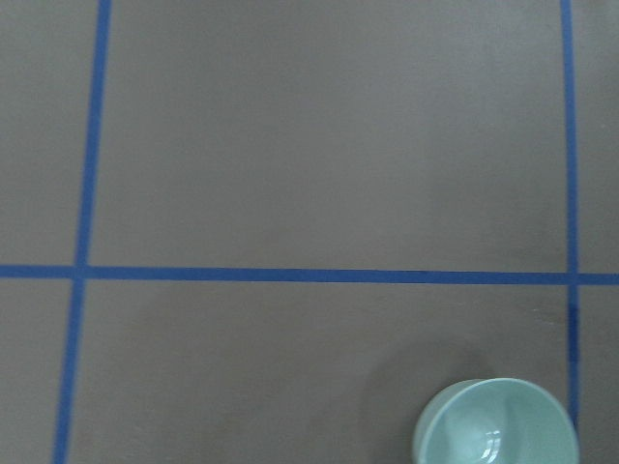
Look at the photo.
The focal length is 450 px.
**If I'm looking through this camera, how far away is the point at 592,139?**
40.1 cm.

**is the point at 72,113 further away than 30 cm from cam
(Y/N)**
Y.

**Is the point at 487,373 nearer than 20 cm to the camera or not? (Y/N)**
N.

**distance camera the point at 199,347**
34.5 cm.

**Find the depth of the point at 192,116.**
36.4 cm.

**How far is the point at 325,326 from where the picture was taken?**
35.8 cm.

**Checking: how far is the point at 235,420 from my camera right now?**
34.2 cm.

